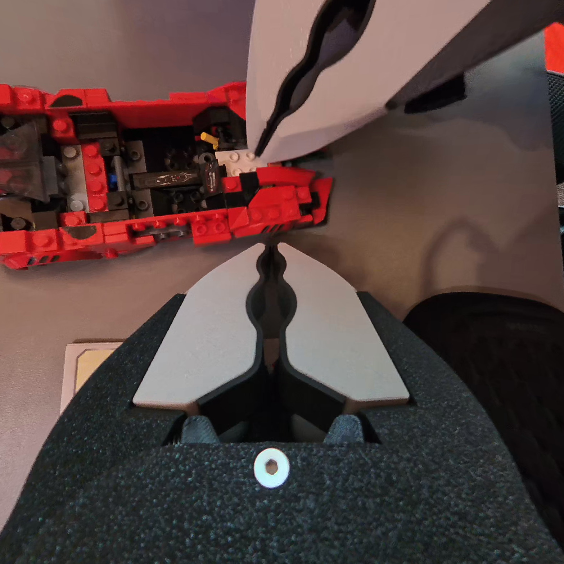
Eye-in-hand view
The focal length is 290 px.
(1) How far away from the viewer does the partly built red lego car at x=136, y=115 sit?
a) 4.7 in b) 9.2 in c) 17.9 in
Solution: a
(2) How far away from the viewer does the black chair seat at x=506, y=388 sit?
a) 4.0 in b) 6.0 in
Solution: b
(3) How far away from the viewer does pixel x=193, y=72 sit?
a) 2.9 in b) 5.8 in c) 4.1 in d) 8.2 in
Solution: b
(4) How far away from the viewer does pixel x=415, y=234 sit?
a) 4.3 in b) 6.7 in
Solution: b
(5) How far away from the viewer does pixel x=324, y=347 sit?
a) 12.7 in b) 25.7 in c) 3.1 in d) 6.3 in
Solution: c
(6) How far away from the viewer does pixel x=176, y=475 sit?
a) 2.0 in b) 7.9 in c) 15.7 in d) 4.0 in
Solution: a
